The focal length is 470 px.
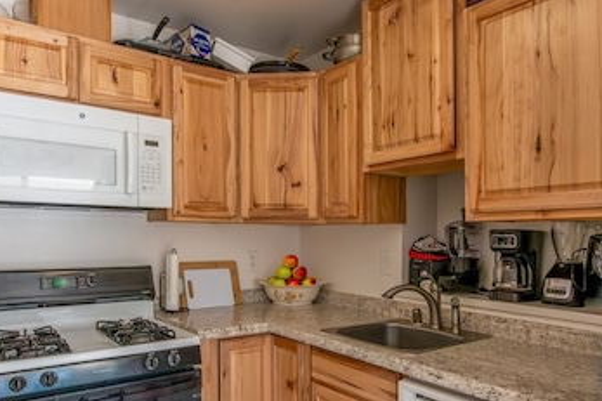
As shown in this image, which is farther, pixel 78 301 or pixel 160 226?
pixel 160 226

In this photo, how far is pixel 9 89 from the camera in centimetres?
198

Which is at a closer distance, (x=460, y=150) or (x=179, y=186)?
(x=460, y=150)

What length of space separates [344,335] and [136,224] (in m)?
1.26

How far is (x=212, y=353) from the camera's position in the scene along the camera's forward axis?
6.65 ft

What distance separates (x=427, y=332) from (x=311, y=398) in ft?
1.87

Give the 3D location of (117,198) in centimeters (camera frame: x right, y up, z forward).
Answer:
(-80, 0, 213)

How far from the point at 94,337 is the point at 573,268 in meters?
1.89

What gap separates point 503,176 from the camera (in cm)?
158

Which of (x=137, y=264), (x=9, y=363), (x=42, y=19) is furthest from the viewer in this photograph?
(x=137, y=264)

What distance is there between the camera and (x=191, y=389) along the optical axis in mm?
1892

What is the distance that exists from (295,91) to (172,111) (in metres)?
0.65

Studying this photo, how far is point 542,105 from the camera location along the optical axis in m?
1.48

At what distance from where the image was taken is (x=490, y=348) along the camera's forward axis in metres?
1.64

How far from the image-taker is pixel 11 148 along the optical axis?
1.93m

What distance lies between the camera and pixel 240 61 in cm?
266

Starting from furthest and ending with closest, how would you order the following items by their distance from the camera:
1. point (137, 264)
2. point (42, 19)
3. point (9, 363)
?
point (137, 264) → point (42, 19) → point (9, 363)

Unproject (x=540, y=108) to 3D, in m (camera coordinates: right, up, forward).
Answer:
(0.77, 0.29, 1.49)

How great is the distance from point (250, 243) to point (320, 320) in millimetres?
838

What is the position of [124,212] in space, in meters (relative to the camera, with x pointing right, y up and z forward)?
(-0.90, -0.07, 2.48)

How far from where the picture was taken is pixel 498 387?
1207 millimetres

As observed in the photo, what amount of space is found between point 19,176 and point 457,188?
1.90m

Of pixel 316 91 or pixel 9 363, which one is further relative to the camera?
pixel 316 91
